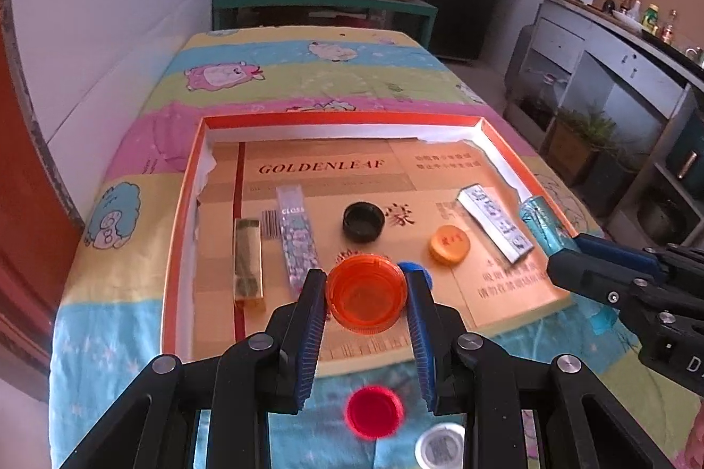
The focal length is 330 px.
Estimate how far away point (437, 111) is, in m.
0.423
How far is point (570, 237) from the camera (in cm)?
14.4
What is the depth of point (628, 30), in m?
0.809
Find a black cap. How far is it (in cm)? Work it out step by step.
Position in the image: (364, 219)
Edges: (357, 243), (368, 201)
Apparent span = √((368 − 357)² + (243 − 201)²) = 43 px
Physical span ≈ 3.3 cm
Distance from the camera = focal length × physical span / apparent span = 330 × 3.3 / 43 = 25.3 cm
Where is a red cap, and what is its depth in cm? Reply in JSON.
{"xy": [375, 409], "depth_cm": 14.9}
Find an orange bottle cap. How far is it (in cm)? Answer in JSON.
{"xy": [367, 289], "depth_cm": 12.3}
